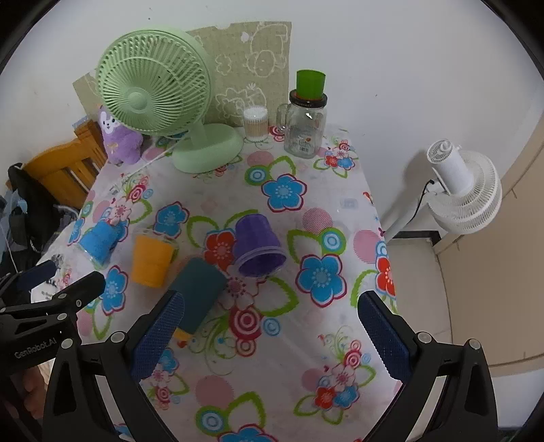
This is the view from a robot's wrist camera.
checking depth order, the spot at [194, 68] or the spot at [276, 162] nearer the camera?
The spot at [194, 68]
Where along the depth axis is the spot at [278, 260], counting from the camera? A rough figure will do.
30 cm
Find the distance between the spot at [358, 400] and the spot at [194, 68]. A rough figure will do.
52 cm
Give me the range from the camera to the spot at [94, 256]. A rough figure will do.
28 cm
What's the range from the camera to the spot at [401, 109]? A rough figure will do.
43 cm
How much distance separates the camera from the spot at [288, 165]? A rough figure will do.
43 cm
